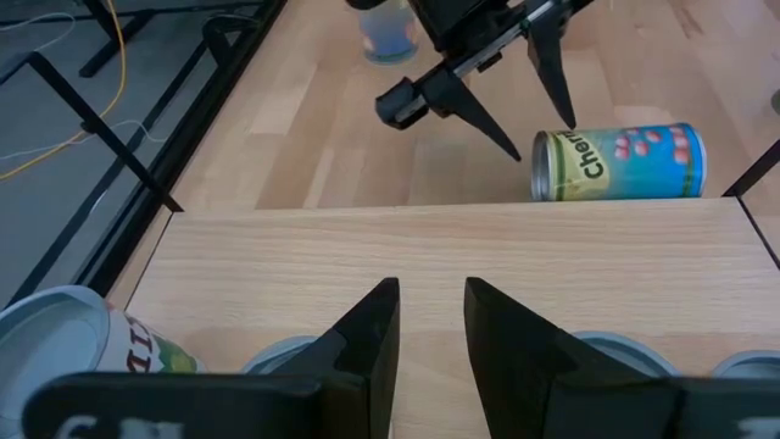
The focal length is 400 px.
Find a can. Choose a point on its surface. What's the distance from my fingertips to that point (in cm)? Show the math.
Where the fingertips would meet: pixel (430, 292), depth: about 11.0 cm
Can: pixel (631, 164), depth: about 26.0 cm
Ahead = object depth - fingertip depth = 26.0 - 11.0 = 15.0 cm
Right of the fingertips: about 14.8 cm
Down from the fingertips: about -5.9 cm
Distance = sqrt(ahead^2 + right^2 + down^2) = sqrt(15.0^2 + 14.8^2 + (-5.9)^2) = 21.9 cm
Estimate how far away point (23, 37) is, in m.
2.77
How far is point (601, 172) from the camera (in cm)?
26.3
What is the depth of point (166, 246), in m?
0.29
